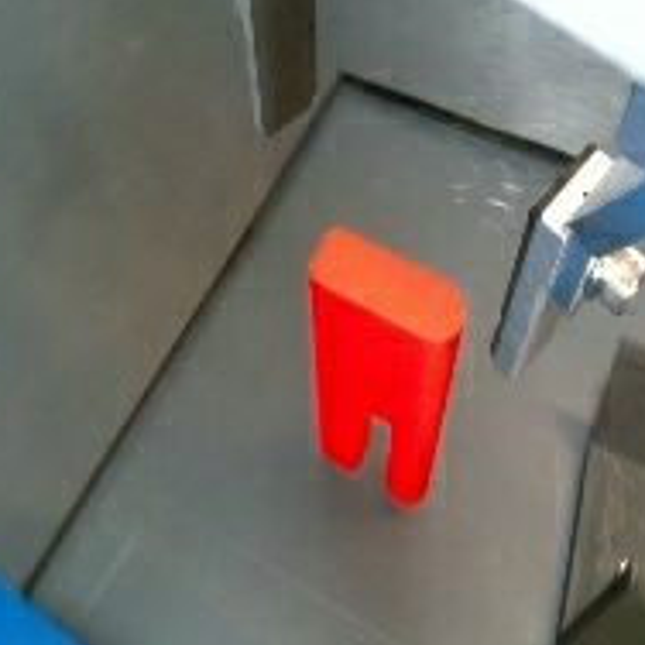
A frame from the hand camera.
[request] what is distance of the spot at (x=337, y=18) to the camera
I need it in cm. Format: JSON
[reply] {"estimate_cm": 37.9}
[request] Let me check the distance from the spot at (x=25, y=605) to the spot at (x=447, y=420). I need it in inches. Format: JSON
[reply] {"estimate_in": 7.3}
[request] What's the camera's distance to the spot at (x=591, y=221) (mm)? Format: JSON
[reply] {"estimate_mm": 98}
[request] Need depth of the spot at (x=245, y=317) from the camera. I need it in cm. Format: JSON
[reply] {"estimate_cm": 29.9}
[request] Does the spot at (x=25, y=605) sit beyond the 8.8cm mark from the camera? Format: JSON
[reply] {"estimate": true}
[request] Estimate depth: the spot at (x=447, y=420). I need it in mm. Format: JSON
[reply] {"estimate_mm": 266}
